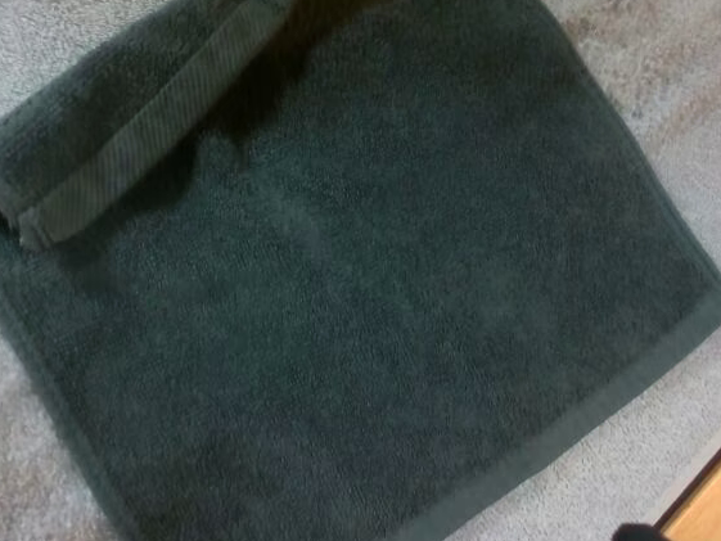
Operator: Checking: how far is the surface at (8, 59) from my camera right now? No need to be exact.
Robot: 297 millimeters.
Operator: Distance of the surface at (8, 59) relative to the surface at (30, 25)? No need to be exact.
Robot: 16 millimeters.
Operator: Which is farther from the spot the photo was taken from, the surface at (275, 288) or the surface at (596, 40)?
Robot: The surface at (596, 40).
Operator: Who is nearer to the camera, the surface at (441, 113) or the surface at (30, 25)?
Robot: The surface at (30, 25).
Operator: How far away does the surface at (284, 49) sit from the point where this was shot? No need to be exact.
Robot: 339 millimeters.
